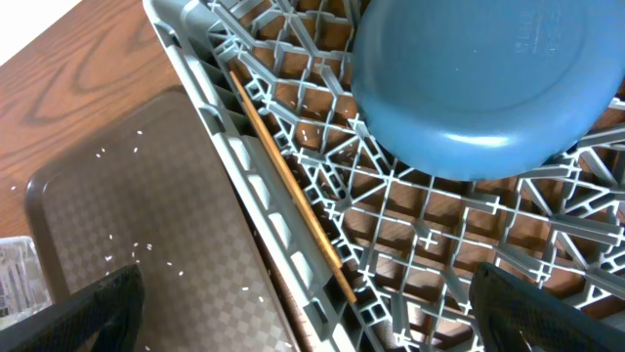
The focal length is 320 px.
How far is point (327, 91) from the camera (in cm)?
33.4
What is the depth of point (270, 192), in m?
0.297
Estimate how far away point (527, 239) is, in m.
0.295
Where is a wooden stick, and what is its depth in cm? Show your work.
Location: (285, 172)
Edge pixels: (230, 71), (355, 300)
Apparent span = √((355 − 230)² + (300 − 71)²) = 261 px
True span ≈ 27.4 cm
Depth = focal length × true span / apparent span = 320 × 27.4 / 261 = 33.6 cm
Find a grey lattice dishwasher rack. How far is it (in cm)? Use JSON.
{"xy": [205, 37], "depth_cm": 35.9}
